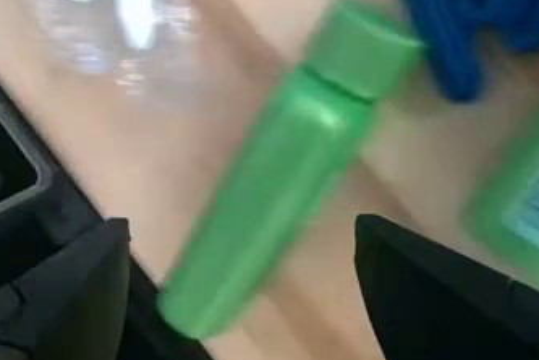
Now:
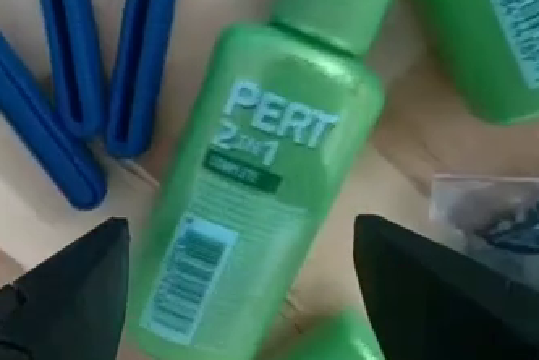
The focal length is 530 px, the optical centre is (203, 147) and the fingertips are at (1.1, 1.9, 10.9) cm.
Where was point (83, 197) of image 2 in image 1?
[458, 90]
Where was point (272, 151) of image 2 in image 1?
out of view
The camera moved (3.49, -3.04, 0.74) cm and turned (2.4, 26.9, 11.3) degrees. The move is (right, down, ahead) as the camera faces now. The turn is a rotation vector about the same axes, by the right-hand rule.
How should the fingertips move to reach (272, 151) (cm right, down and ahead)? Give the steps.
In image 1: out of view, so can't triangulate
Depth ≈ 9.1 cm
Right of the camera = (x - centre x) * depth / focal length = (272 - 203) * 9.1 / 530 = 1.2 cm
Down from the camera = (y - centre y) * depth / focal length = (151 - 147) * 9.1 / 530 = 0.1 cm
From the fingertips = (right, down, depth) - fingertips = (1.2, 0.1, 9.1) - (1.1, 1.9, 10.9) = (0.1, -1.8, -1.8) cm
If I closed now, would that point be between the fingertips? no
